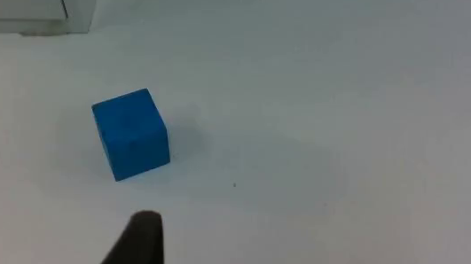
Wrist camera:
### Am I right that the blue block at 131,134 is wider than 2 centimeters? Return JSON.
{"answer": true}

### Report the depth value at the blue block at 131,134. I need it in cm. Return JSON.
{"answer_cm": 42.2}

